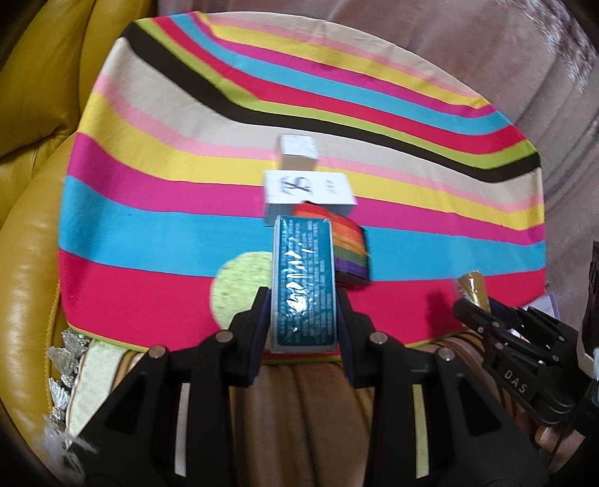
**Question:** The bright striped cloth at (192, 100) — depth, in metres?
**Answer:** 0.248 m

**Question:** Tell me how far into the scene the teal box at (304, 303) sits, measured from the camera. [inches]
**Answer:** 4.0 in

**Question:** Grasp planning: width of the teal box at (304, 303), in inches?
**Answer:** 1.2 in

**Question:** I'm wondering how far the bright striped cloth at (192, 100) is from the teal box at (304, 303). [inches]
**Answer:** 11.8 in

